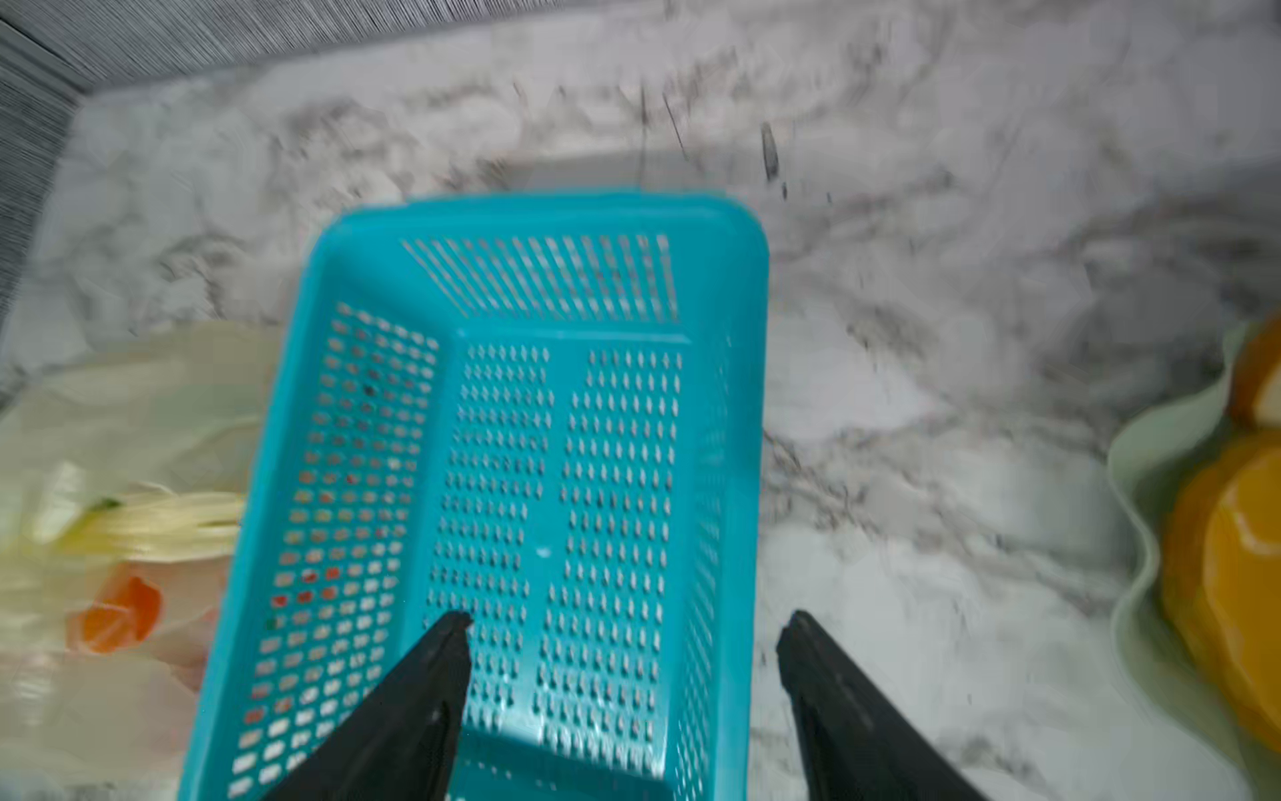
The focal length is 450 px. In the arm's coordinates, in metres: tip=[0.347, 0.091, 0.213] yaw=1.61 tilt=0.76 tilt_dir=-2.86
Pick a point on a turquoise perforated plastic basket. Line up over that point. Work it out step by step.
Turquoise perforated plastic basket: at (528, 442)
Spot straight below the gripper: (693, 567)
Error right in the picture ≈ -0.117 m
Error up in the picture ≈ 0.075 m
Picture right, in the arm's axes = (cos(yaw), sin(yaw)) = (cos(1.61), sin(1.61)) = (-0.039, 0.999)
Picture up, in the arm's axes = (-sin(yaw), cos(yaw)) = (-0.999, -0.039)
Move = error right · picture right + error up · picture up = -0.117 · (-0.039, 0.999) + 0.075 · (-0.999, -0.039) = (-0.070, -0.120) m
New position = tip + move = (0.347, 0.091) + (-0.070, -0.120) = (0.277, -0.029) m
Distance to move = √((-0.070)² + (-0.120)²) = 0.139 m
Lined up before the move (within 0.02 m)? 0.139 ≥ 0.02, so no
